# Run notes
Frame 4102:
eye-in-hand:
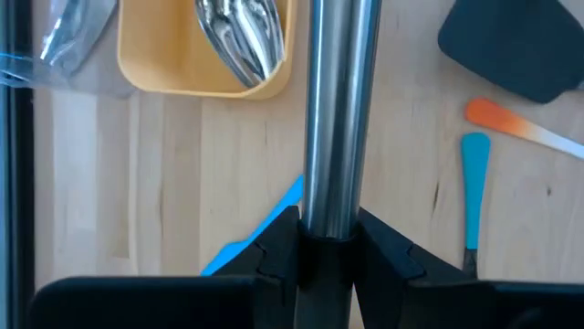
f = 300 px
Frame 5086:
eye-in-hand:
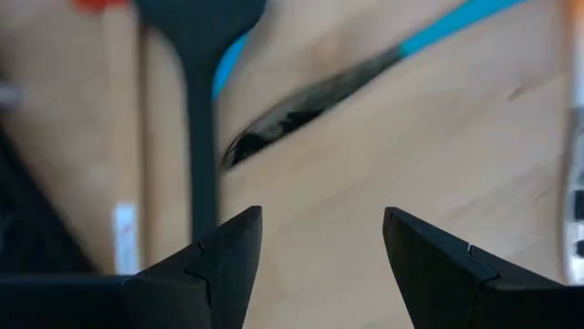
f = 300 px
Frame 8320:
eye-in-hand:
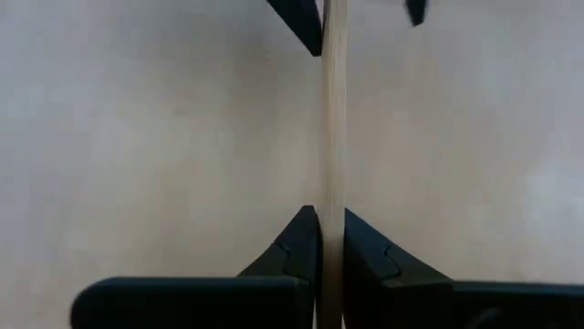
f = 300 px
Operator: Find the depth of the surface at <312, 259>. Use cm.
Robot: 6.7
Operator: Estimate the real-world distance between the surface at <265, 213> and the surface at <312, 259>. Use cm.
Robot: 5.9
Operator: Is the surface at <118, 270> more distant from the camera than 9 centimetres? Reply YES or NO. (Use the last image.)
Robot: YES
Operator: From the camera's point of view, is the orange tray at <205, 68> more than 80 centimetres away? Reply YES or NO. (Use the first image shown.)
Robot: NO
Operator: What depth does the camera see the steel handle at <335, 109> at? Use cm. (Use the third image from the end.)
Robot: 7.4
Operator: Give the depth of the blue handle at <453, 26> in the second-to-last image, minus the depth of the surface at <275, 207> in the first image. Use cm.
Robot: -12.3
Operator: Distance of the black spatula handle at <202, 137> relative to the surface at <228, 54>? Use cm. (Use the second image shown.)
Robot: 5.5
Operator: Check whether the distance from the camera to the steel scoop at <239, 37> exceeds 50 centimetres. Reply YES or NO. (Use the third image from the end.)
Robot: NO
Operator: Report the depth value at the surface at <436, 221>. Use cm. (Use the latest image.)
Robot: 12.1
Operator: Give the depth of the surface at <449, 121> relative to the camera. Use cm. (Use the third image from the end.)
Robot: 26.6
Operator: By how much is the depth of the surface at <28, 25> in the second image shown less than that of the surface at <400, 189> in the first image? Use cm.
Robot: 9.4
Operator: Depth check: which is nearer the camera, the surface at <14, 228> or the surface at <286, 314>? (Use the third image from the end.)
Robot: surface at <286, 314>
